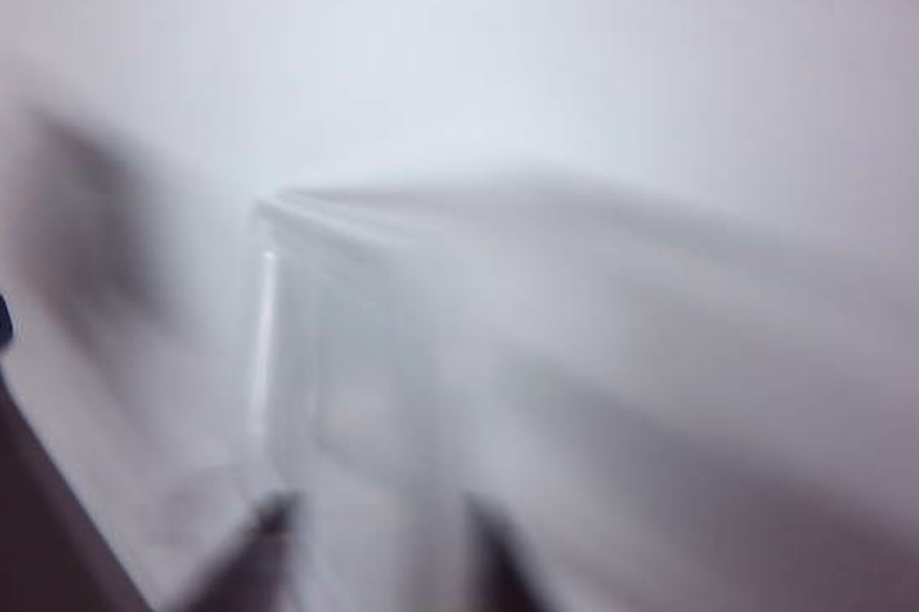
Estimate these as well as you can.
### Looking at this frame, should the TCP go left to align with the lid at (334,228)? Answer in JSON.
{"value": true}

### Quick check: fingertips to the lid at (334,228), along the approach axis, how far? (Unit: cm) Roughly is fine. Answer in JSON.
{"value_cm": 9}

